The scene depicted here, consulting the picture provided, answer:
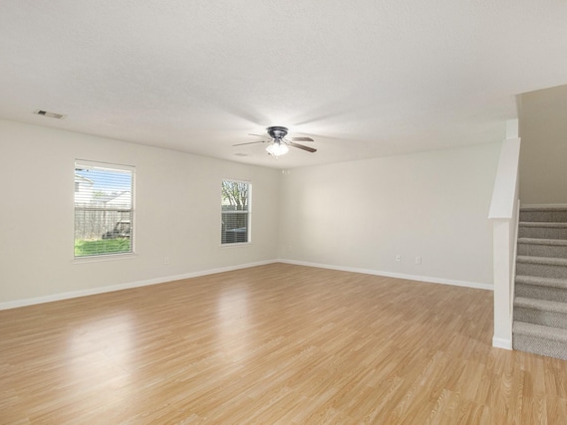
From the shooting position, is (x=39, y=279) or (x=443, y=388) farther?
(x=39, y=279)

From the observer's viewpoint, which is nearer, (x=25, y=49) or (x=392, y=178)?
(x=25, y=49)

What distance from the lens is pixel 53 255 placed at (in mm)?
4557

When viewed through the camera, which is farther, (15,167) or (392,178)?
(392,178)

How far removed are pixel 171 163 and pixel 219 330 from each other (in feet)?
12.0

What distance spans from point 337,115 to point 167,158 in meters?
3.52

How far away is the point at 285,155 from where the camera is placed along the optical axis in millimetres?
6201

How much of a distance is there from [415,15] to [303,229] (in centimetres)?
603

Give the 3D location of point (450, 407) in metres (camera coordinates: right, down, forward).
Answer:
(1.09, 1.26, 1.98)

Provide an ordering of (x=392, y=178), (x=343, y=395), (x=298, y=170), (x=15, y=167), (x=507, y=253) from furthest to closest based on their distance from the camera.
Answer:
(x=298, y=170), (x=392, y=178), (x=15, y=167), (x=507, y=253), (x=343, y=395)

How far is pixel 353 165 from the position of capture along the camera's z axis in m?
6.75

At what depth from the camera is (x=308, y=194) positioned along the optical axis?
7550 millimetres

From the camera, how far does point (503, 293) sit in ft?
9.35

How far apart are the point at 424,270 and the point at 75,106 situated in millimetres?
5900

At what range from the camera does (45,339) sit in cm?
314

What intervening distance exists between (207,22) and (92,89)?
5.79ft

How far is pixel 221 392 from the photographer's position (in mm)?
2178

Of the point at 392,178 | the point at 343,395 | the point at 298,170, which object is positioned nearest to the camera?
the point at 343,395

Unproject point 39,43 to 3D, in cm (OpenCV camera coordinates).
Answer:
(-174, -121, 229)

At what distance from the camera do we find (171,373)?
244 cm

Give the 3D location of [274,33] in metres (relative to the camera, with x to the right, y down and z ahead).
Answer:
(-0.06, -1.19, 2.07)

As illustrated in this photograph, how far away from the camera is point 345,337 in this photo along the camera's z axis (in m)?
3.13

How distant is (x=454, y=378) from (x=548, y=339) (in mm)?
1117
